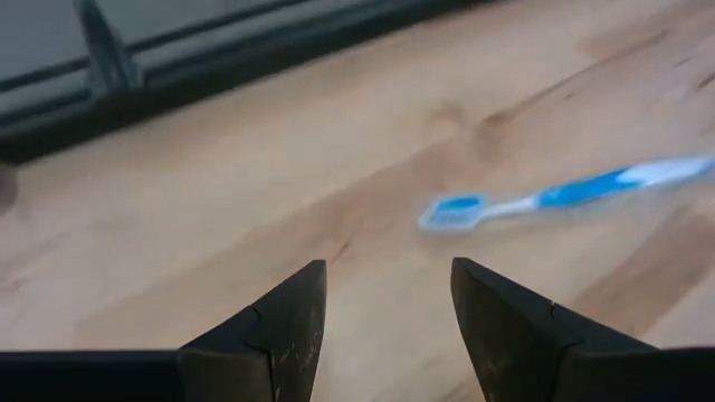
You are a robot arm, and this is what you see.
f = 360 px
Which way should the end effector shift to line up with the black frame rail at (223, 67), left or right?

Hmm, left.

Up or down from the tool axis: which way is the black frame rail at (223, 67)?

It's up in the gripper's frame.

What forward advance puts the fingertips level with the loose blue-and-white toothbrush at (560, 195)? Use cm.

9.0 cm forward.

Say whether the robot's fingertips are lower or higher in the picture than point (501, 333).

In the picture, the robot's fingertips appear higher than point (501, 333).

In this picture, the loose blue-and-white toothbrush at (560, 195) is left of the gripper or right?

Pretty sure it's right.

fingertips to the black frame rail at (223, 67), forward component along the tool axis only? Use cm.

Close to 12.8 cm.

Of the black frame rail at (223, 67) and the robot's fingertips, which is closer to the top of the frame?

The black frame rail at (223, 67) is closer to the top edge than the robot's fingertips.

